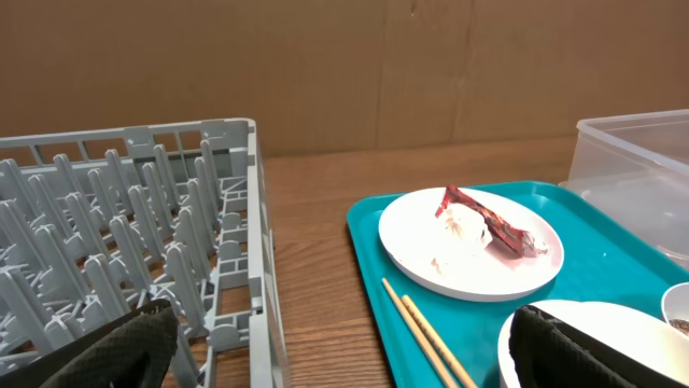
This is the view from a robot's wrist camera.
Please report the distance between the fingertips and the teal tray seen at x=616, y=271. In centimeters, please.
Looks like 37.8cm.
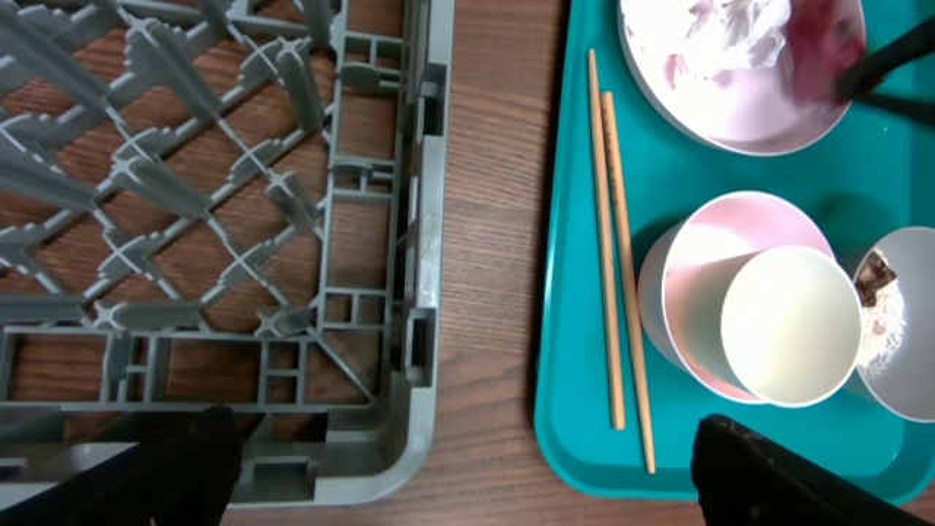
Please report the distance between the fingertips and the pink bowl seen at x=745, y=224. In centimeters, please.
Looks like 26.3cm.
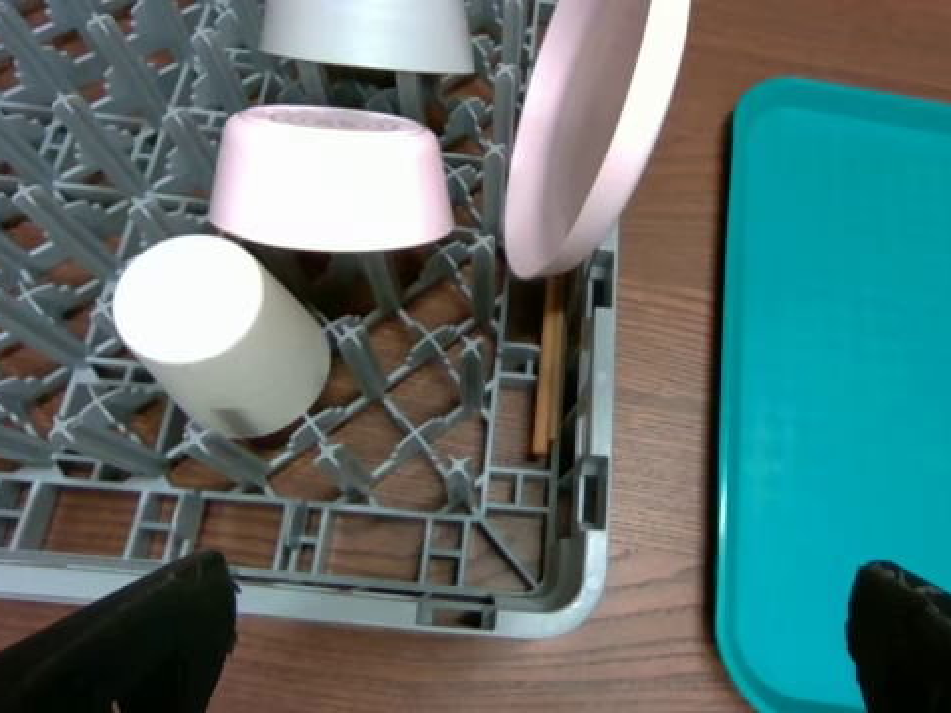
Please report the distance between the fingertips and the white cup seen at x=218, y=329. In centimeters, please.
Looks like 20.4cm.
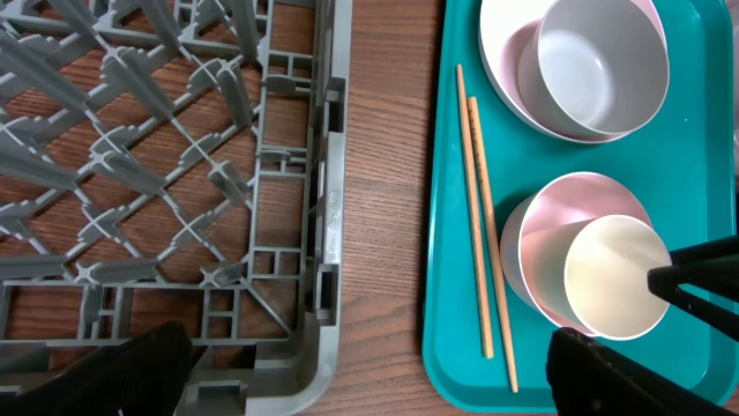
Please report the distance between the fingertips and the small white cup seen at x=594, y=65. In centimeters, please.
Looks like 36.4cm.
